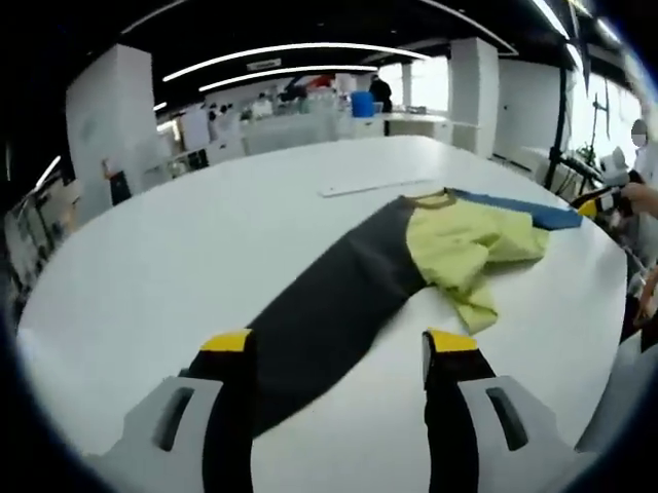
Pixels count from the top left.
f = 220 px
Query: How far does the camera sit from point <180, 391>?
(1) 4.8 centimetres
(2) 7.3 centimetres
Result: (1)
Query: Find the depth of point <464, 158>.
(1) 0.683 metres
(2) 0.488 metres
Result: (1)
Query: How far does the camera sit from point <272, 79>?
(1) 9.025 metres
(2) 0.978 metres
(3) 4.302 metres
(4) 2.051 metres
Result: (3)
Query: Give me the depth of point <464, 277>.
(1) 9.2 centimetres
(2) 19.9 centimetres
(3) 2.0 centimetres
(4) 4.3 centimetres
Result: (2)
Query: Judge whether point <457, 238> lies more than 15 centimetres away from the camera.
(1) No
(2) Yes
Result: (2)
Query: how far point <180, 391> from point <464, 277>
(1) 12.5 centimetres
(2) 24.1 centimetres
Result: (2)
